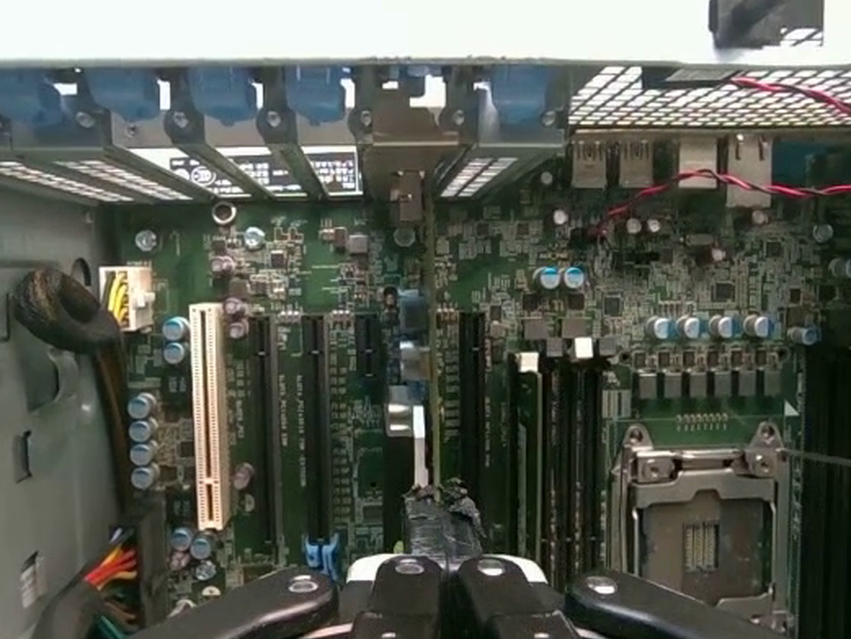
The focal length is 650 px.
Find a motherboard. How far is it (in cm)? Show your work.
Position in the image: (530, 352)
Opposite edges: (132, 399), (803, 388)
Apparent span = √((803 − 132)² + (399 − 388)²) = 671 px
Physical span ≈ 27.1 cm
Distance from the camera = focal length × physical span ÷ apparent span = 650 × 27.1 ÷ 671 = 26.3 cm
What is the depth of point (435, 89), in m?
0.14
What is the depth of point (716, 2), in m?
0.10
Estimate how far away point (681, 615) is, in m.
0.09
